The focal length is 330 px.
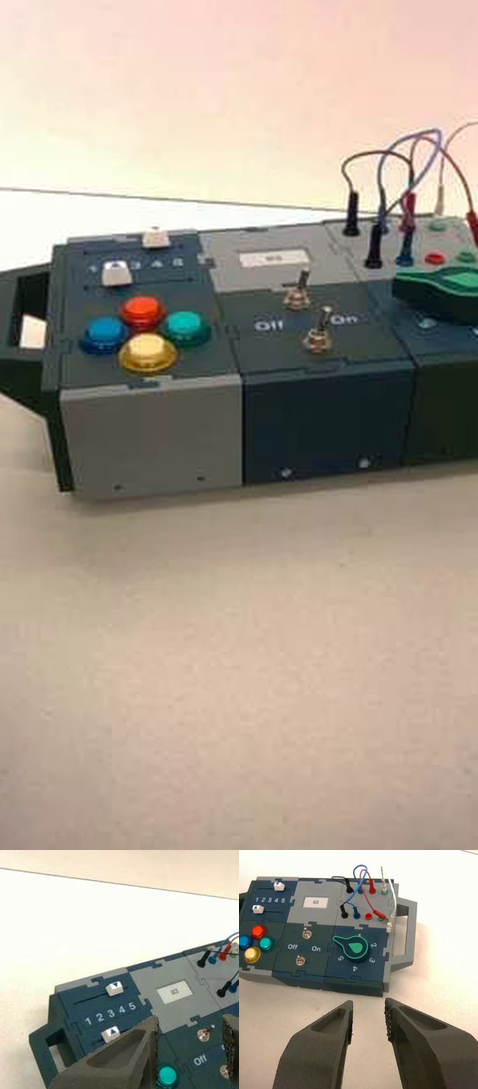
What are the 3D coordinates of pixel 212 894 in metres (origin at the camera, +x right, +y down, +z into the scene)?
(0.217, -0.174, 0.734)

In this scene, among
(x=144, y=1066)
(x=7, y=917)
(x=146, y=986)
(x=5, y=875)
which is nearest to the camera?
(x=144, y=1066)

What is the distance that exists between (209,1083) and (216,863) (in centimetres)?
47.0

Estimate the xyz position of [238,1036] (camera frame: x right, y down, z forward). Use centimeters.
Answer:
(4.2, 2.4, 11.0)

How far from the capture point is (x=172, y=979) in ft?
1.52

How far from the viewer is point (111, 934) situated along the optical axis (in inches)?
23.81

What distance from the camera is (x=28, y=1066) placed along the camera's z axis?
0.44 metres

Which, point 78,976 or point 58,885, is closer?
point 78,976

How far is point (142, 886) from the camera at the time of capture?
2.294 ft

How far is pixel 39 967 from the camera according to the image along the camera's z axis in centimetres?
53.4

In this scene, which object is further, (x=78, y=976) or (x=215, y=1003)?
(x=78, y=976)

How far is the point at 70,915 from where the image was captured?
0.61 meters

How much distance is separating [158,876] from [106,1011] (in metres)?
0.38

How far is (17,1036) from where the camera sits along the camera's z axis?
0.46 meters

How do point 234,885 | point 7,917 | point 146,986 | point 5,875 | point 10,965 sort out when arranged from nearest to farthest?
point 146,986 → point 10,965 → point 7,917 → point 5,875 → point 234,885

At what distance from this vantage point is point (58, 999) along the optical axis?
409mm

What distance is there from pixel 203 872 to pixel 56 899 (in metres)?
0.31

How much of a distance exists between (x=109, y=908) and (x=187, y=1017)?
30.0 cm

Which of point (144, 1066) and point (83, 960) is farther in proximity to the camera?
point (83, 960)

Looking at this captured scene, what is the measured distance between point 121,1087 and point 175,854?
628 millimetres

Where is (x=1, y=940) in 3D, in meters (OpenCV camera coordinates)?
(-0.183, -0.046, 0.551)

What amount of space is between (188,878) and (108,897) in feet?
0.59

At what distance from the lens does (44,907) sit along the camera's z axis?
1.998 ft
